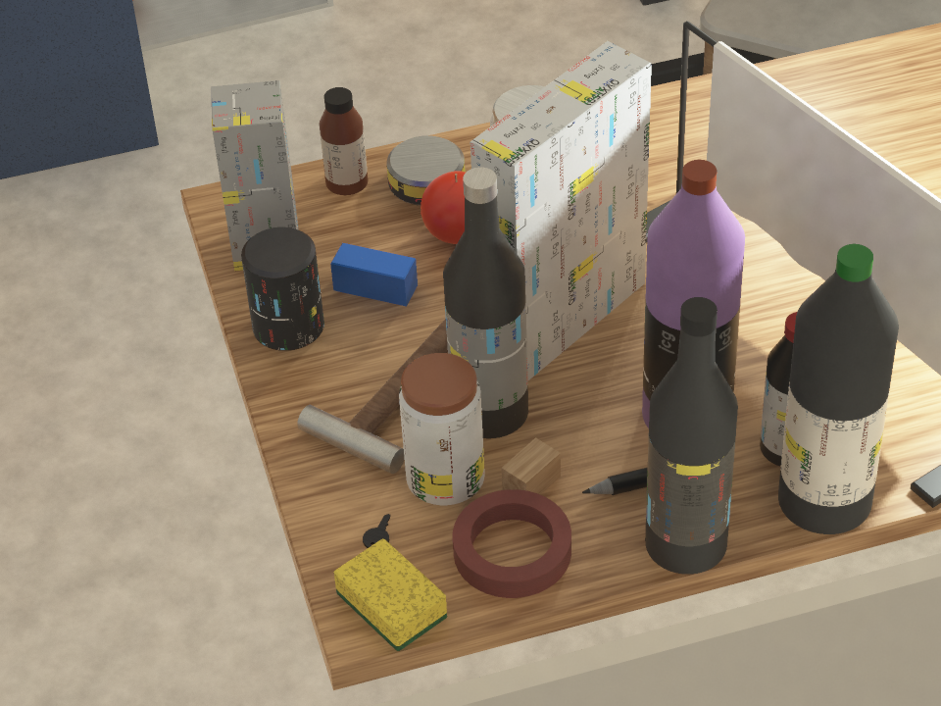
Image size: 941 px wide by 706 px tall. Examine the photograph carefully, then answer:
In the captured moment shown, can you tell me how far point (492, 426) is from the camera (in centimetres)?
205.6

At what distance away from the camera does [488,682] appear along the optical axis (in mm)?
1523

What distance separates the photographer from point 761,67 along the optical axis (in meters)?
2.461

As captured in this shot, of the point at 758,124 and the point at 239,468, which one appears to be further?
the point at 239,468

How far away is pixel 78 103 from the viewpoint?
3.750m

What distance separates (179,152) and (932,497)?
7.094 ft

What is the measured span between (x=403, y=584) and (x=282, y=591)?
125.7 centimetres

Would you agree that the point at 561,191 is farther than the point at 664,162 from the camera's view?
No

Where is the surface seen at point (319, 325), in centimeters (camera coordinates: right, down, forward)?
(-15.4, -2.8, 216.3)

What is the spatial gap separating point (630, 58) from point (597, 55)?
0.105 ft

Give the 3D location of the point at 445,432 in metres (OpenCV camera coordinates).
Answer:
(-0.023, 0.073, 1.932)

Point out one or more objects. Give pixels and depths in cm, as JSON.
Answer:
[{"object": "sponge", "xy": [390, 594], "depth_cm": 189.7}, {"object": "block", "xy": [374, 274], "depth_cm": 218.3}]

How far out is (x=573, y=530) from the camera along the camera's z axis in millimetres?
1983

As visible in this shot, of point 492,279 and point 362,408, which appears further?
point 362,408

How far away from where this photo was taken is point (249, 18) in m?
4.114

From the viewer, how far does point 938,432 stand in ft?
6.734

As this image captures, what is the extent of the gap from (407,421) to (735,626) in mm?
485

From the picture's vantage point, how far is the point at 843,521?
6.422 feet
